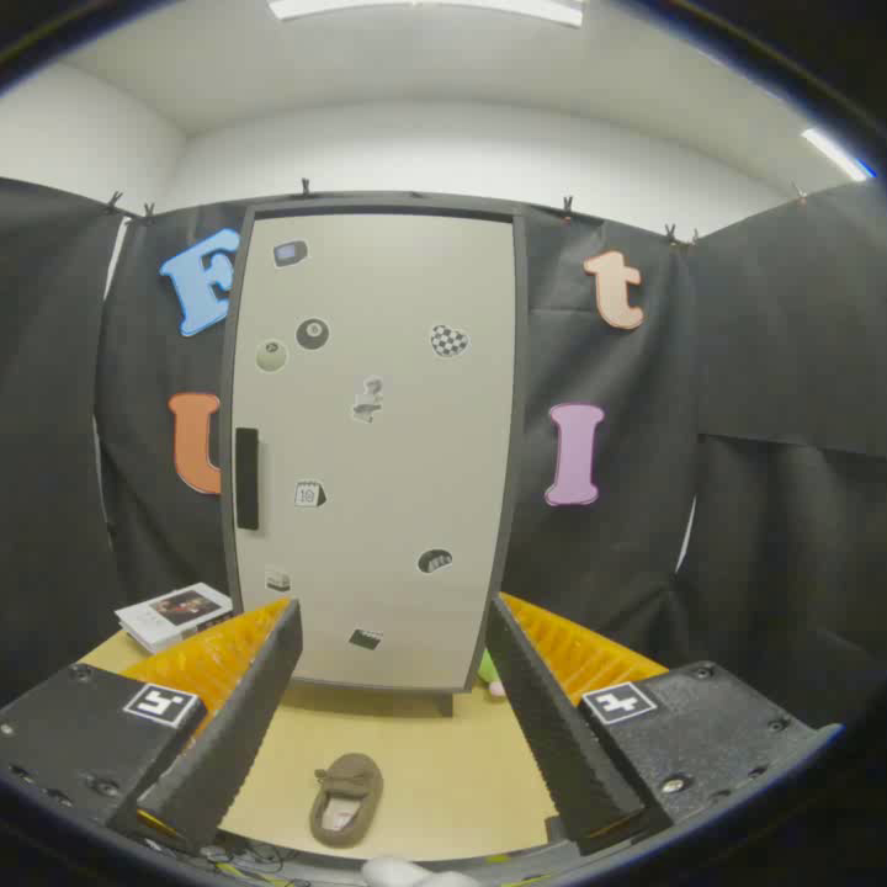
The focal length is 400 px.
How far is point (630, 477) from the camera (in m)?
1.000
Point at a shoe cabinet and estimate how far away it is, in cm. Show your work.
Position in the image: (373, 444)
Edge pixels: (231, 434), (512, 449)
Apparent size = √((512 − 231)² + (449 − 434)²) = 281 px
Actual size ≈ 36.3 cm
Distance = focal length × actual size / apparent size = 400 × 36.3 / 281 = 51.7 cm
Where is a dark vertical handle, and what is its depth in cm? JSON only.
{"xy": [247, 478], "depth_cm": 51.3}
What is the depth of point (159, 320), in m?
1.005
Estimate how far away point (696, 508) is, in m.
0.939
